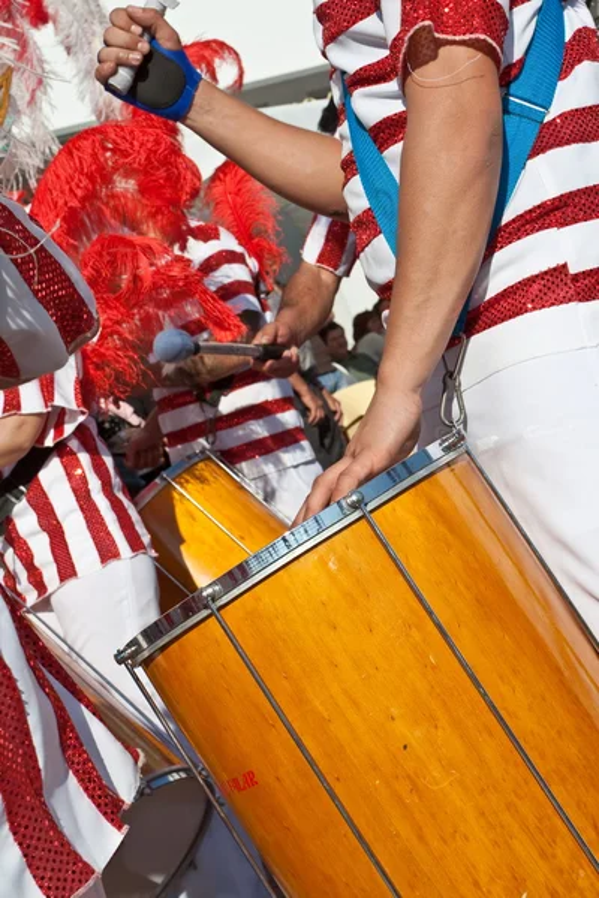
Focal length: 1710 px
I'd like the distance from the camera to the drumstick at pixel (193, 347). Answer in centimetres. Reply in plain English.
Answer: Its depth is about 284 centimeters.
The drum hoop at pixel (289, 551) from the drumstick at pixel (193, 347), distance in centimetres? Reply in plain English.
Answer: My estimate is 100 centimeters.
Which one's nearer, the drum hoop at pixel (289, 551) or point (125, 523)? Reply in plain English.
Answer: The drum hoop at pixel (289, 551) is closer to the camera.
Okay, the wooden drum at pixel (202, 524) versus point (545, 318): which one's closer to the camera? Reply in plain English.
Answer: Should be point (545, 318).
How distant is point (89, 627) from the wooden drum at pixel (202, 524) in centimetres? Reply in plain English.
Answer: Somewhere around 27 centimeters.
